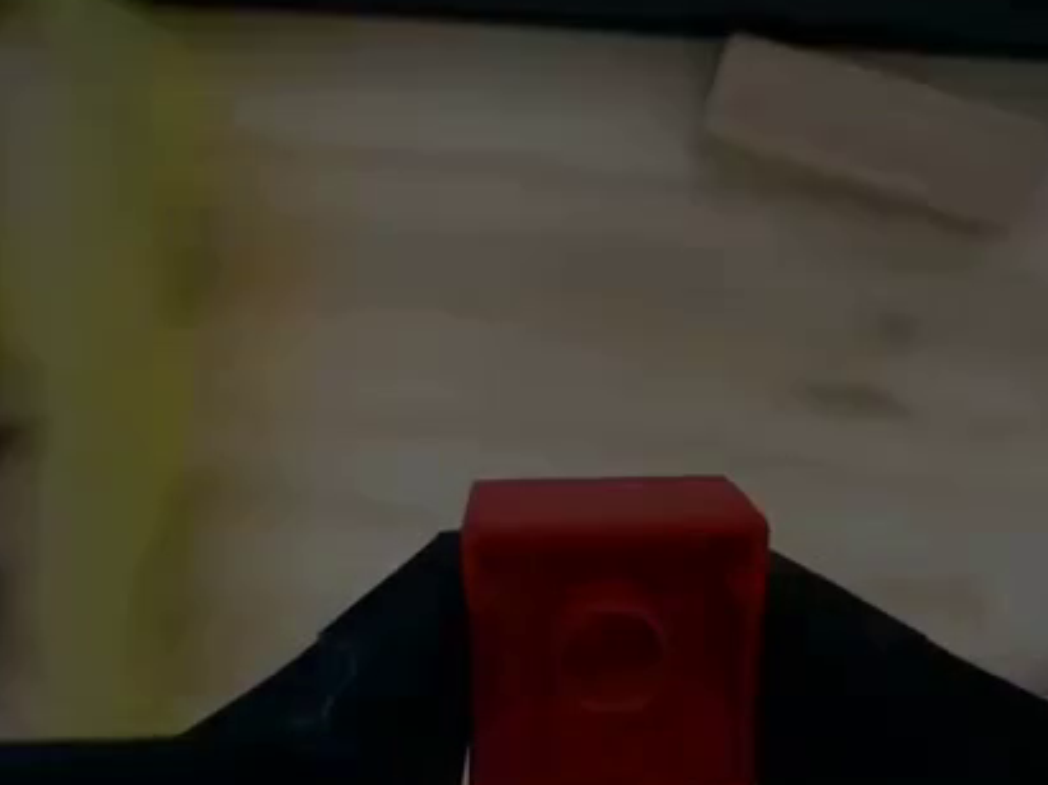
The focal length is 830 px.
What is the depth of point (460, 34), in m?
0.204
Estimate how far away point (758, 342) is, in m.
0.206
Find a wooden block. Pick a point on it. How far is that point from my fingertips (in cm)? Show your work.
Where the fingertips would meet: at (608, 566), depth ≈ 10.9 cm
Wooden block: at (812, 113), depth ≈ 18.4 cm
Forward = object depth − fingertip depth = 18.4 − 10.9 = 7.5 cm
Right of the fingertips ≈ 5.3 cm
Down from the fingertips ≈ -8.8 cm
Straight-line distance = √(forward² + right² + down²) = √(7.5² + 5.3² + (-8.8)²) = 12.7 cm
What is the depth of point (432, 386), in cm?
21.9
